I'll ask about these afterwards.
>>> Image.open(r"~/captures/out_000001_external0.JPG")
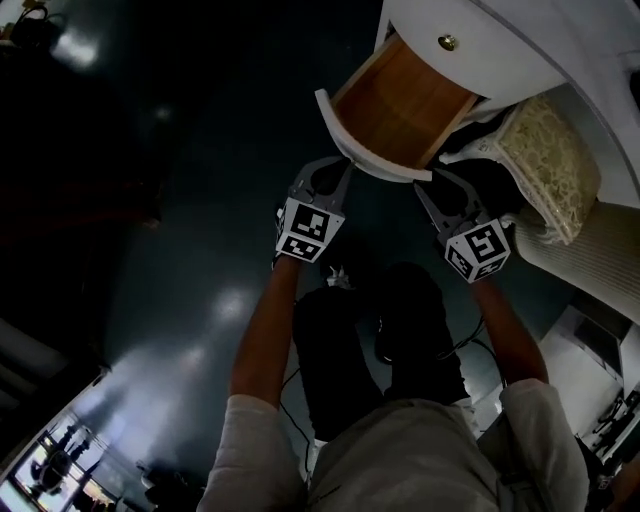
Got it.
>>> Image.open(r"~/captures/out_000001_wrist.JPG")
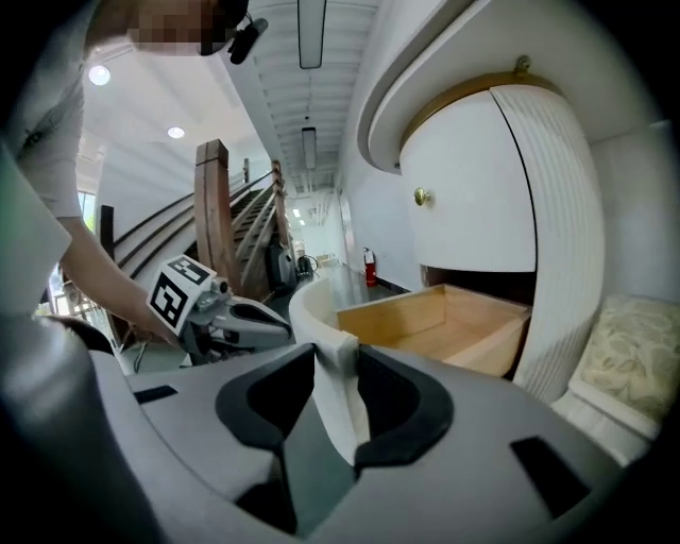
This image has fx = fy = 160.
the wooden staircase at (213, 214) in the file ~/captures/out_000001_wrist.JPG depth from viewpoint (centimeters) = 71.1
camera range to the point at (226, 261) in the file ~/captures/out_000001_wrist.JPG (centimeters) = 77.1
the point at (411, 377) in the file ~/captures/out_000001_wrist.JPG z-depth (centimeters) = 6.4
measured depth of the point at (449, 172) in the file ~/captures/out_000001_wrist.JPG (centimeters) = 16.4
